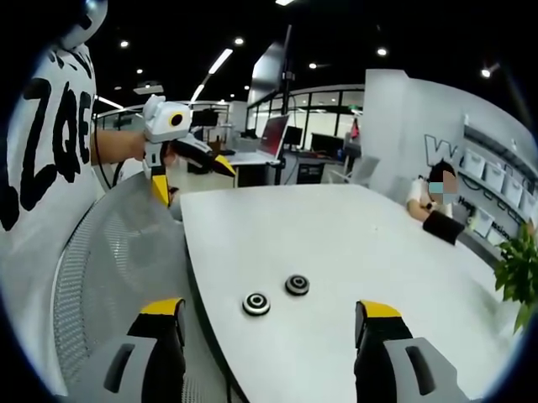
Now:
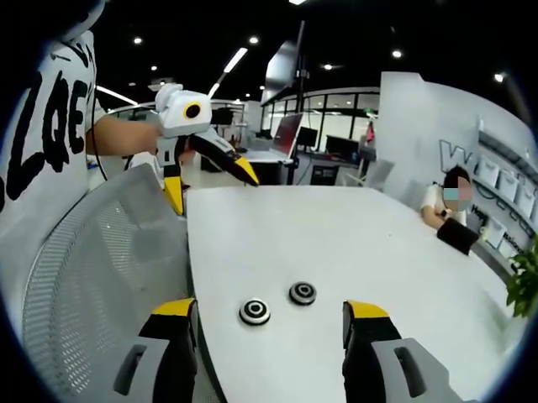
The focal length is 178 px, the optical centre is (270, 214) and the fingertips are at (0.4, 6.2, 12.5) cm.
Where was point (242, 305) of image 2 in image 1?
[244, 297]
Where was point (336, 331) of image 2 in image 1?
[334, 320]
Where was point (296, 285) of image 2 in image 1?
[291, 277]
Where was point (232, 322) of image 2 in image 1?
[236, 314]
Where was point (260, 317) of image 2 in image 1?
[261, 308]
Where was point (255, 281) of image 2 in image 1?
[253, 276]
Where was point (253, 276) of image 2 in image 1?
[251, 272]
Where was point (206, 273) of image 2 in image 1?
[207, 271]
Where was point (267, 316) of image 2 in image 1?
[268, 307]
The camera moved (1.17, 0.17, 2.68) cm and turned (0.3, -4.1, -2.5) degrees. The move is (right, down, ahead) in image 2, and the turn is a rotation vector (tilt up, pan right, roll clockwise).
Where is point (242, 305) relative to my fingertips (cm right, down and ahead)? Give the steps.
In image 1: (244, 297)
Lens distortion: small
Without the rotation = (244, 297) rotated by (-0.3, 4.1, 2.5) degrees = (253, 296)
Disparity in x = 253 - 242 = 11 px
Pixels from centre = 253 - 270 = -17 px
Depth = (focal length · move right - pixels from centre · move ahead) / disparity = (178 · 1.17 - (-17) · 2.68) / 11 = (208.26 - (-45.56)) / 11 = 253.82 / 11 = 23.1 cm
Right of the camera ≈ -4.1 cm
Down from the camera ≈ 13.1 cm
Offset = (right, down, depth) - fingertips = (-4.1, 13.1, 23.1) - (0.4, 6.2, 12.5) = (-4.5, 6.9, 10.6) cm
Between the fingers? no
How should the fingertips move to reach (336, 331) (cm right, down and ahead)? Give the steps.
In image 1: (334, 320)
Lens distortion: too large to triangulate
Estimated depth ≈ 21.2 cm
Right of the camera ≈ 9.9 cm
Down from the camera ≈ 17.6 cm
Offset = (right, down, depth) - fingertips = (9.9, 17.6, 21.2) - (0.4, 6.2, 12.5) = (9.5, 11.4, 8.7) cm
Between the fingers? no
